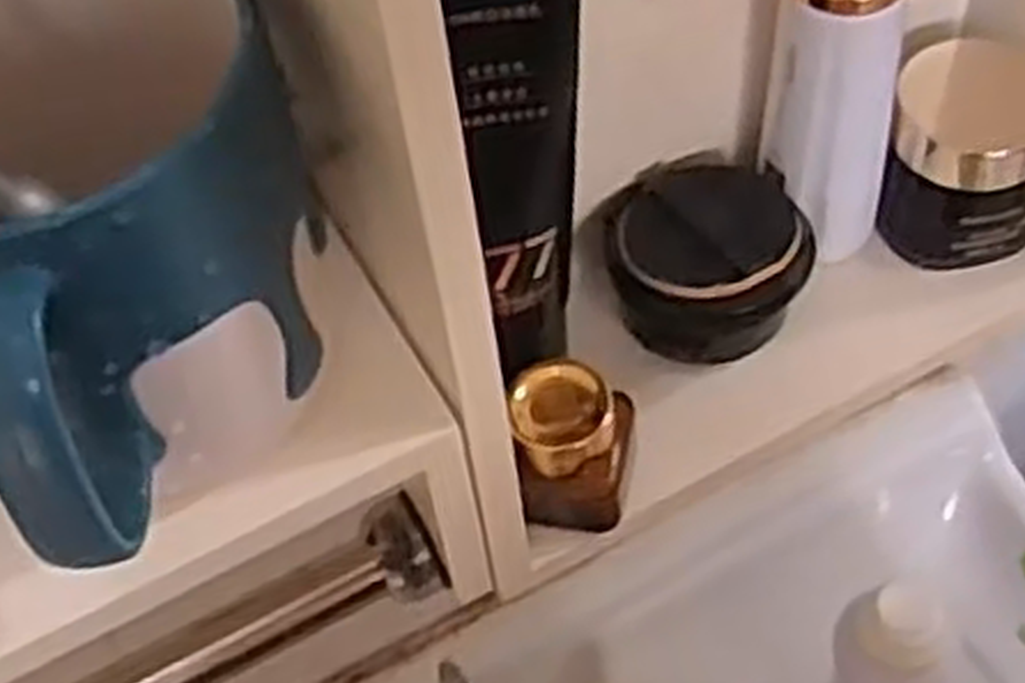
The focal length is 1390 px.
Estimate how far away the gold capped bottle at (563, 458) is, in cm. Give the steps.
Endpoints: (571, 360), (571, 533)
Physical span ≈ 4.9 cm
Span in the image = 533 − 360 = 173 px
Distance = focal length × physical span ÷ span in the image = 1390 × 4.9 ÷ 173 = 39.4 cm
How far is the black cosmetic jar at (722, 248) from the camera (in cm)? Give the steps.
Endpoints: (601, 252), (817, 252)
Physical span ≈ 6.7 cm
Span in the image = 817 − 601 = 216 px
Distance = focal length × physical span ÷ span in the image = 1390 × 6.7 ÷ 216 = 43.1 cm
